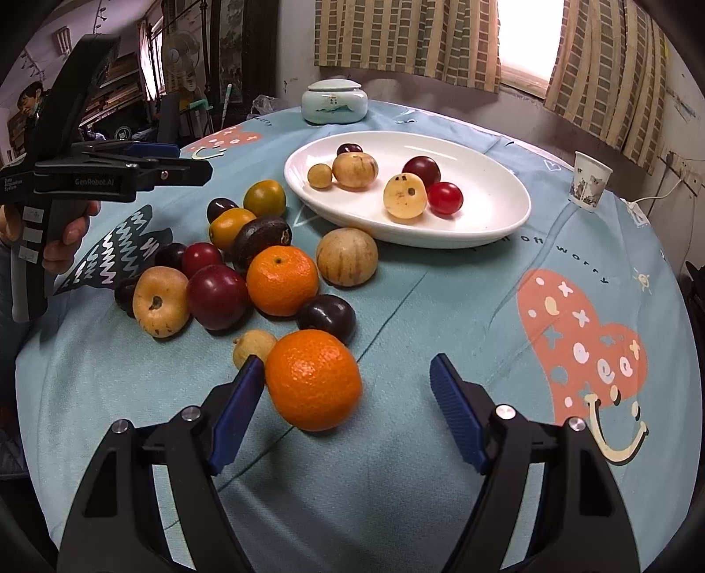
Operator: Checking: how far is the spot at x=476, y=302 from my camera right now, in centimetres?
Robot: 17.2 centimetres.
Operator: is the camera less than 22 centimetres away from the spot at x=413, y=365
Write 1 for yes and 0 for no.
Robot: 1
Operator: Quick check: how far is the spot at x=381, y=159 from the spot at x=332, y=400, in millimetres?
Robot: 311 millimetres.
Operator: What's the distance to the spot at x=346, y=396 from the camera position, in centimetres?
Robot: 10.1 centimetres.
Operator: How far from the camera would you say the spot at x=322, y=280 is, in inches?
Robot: 7.3 inches.
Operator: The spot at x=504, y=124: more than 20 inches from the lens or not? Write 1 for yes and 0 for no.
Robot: 1
